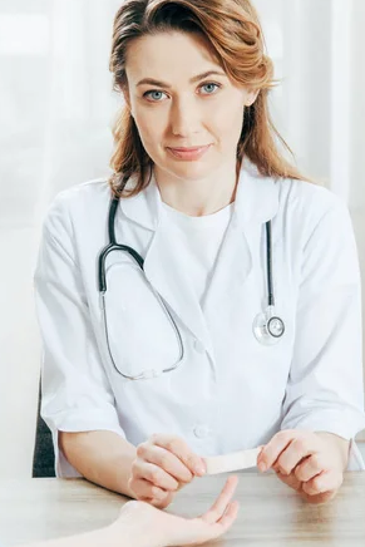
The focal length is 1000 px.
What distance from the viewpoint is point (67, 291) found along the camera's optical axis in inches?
67.5

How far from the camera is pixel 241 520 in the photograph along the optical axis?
1.27 m

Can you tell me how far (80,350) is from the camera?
5.53ft

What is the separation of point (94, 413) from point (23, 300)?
118cm

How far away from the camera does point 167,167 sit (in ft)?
5.54

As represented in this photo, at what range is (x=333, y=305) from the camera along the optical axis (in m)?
1.73

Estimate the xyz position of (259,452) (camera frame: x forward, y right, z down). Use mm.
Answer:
(1315, 101, 236)

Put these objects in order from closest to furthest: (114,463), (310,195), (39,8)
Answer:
(114,463) < (310,195) < (39,8)

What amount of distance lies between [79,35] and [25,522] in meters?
1.75

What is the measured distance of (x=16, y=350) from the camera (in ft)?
8.98

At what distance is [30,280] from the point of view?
9.00ft

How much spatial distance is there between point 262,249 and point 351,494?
511 mm

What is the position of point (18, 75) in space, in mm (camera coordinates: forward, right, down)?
(2722, -446, -536)

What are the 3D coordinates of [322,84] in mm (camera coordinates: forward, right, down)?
(2848, 401, -539)

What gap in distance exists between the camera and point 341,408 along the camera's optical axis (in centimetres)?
163

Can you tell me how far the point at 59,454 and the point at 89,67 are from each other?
1390mm

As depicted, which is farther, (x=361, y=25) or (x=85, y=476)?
(x=361, y=25)

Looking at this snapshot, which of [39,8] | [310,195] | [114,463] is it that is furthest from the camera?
[39,8]

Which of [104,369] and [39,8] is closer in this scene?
[104,369]

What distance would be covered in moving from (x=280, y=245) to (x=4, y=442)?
51.1 inches

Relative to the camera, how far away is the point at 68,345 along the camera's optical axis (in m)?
1.69

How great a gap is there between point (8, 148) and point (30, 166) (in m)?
0.08

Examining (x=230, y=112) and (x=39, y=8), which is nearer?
(x=230, y=112)
